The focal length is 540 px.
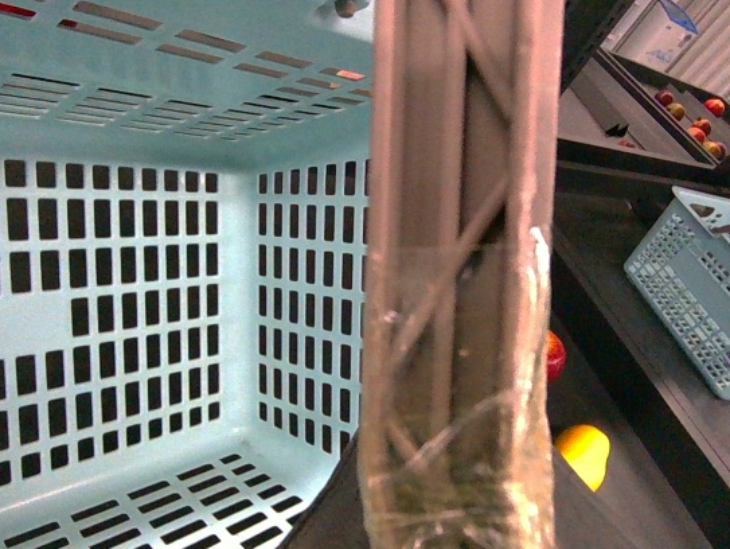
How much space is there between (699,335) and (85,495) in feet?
3.49

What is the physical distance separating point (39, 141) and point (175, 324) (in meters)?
0.13

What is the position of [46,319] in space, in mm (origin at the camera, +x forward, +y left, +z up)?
(298, 174, -25)

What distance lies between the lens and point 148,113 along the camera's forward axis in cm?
26.8

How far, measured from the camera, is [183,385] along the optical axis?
35.5 cm

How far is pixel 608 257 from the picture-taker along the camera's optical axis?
114.8 centimetres

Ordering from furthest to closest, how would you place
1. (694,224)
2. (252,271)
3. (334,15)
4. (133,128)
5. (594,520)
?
(694,224)
(252,271)
(133,128)
(334,15)
(594,520)

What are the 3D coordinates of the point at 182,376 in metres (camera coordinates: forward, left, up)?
(0.354, 0.119, -0.066)

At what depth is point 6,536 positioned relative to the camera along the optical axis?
0.910ft

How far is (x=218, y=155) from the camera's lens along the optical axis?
328 mm

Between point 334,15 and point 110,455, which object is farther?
point 110,455

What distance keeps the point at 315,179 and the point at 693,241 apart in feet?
3.19

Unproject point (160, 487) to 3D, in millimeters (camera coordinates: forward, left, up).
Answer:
(319, 120, -125)

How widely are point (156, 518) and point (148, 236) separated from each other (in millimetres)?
161

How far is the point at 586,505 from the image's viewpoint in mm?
66

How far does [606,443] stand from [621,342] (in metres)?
0.18

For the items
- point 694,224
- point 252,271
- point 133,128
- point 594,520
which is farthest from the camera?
point 694,224

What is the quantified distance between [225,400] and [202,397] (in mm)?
16

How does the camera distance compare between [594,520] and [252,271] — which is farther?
[252,271]

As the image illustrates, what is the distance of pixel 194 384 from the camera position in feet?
1.18

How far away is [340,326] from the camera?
1.067ft

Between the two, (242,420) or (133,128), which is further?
(242,420)

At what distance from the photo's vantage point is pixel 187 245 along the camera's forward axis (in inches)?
13.67
